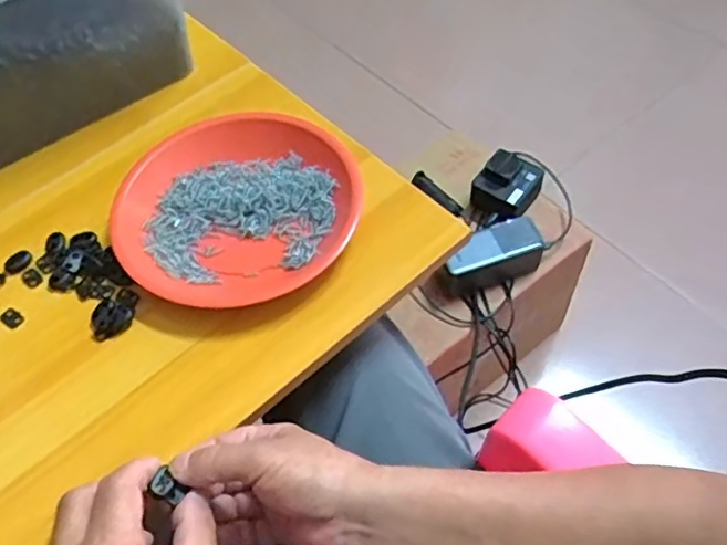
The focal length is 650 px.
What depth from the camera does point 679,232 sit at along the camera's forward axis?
1.60 m

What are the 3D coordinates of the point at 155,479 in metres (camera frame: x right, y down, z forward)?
(-0.123, 0.124, 0.388)

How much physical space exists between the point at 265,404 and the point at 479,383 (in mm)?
554

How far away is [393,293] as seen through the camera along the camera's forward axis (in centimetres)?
49.5

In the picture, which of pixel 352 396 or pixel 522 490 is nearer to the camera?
pixel 522 490

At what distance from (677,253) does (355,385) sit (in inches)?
55.72

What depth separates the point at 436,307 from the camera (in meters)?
0.80

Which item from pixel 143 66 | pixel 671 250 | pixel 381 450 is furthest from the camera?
pixel 671 250

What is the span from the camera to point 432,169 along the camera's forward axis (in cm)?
96.2

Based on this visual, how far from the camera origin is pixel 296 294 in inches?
19.73

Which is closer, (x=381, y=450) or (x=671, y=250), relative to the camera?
(x=381, y=450)

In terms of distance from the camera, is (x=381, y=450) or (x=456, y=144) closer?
(x=381, y=450)

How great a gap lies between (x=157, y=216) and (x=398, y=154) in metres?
0.95

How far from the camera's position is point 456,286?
0.81 metres

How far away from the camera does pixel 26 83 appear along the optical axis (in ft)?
1.92

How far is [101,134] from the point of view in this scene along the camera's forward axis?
2.120 ft

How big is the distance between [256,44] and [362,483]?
152.8 cm

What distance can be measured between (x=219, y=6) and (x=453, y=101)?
619 millimetres

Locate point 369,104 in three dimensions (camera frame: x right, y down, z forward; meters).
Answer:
(0.016, -0.362, 1.448)

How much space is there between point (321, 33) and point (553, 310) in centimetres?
99.8

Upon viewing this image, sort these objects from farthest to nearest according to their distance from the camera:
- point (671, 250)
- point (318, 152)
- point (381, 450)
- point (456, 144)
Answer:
1. point (671, 250)
2. point (456, 144)
3. point (318, 152)
4. point (381, 450)

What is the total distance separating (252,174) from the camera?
0.57 m

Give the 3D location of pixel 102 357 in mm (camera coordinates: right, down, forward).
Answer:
(-193, 64, 494)
